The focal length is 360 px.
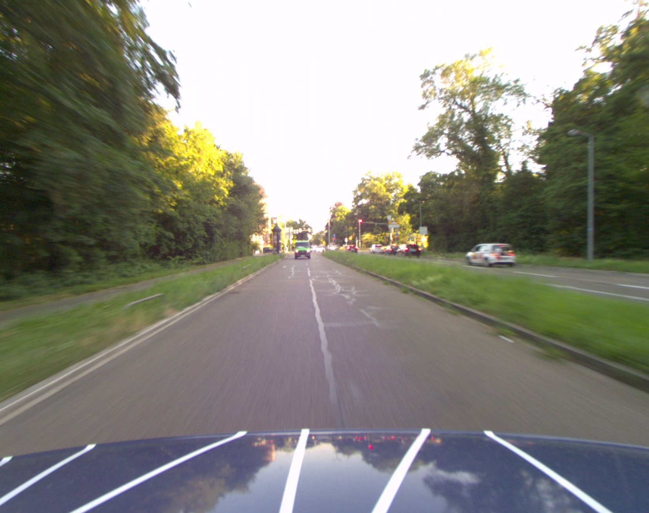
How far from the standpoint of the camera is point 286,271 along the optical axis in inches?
930

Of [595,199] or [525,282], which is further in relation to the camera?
[595,199]

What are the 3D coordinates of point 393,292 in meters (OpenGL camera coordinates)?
(2.30, -1.23, -12.36)

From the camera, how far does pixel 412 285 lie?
12.3 m

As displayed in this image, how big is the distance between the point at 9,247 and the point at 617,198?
28.4 meters

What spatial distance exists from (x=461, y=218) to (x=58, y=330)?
133ft

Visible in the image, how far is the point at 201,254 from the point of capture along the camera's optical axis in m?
29.0

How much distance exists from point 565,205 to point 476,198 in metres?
20.6

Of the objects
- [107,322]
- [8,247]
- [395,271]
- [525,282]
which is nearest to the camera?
[107,322]

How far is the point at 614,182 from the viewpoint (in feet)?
66.1

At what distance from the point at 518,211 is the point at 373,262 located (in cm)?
1891

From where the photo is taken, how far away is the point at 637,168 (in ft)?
66.8

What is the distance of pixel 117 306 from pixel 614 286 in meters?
15.8

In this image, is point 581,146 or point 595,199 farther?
point 581,146

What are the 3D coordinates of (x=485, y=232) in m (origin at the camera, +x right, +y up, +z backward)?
(16.99, 2.59, -38.98)

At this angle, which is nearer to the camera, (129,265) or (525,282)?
(525,282)

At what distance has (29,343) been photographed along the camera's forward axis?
5883mm

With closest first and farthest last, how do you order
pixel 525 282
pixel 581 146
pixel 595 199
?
pixel 525 282 → pixel 595 199 → pixel 581 146

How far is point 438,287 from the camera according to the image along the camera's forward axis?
1025cm

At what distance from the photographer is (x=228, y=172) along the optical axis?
32889 mm

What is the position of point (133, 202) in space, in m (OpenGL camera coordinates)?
(-4.31, 1.21, -7.77)

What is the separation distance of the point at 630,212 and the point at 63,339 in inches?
1031

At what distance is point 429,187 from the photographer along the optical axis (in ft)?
170
